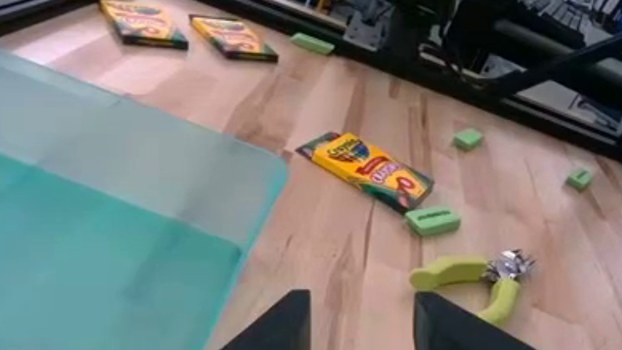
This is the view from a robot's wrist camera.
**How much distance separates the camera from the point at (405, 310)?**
276 mm or so.

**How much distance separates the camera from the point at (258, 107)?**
393 mm or so.

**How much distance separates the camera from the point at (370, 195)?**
346 mm or so.

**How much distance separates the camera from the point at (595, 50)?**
650 mm or so.

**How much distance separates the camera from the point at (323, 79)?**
471 mm or so.

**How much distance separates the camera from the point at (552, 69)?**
660 mm or so.

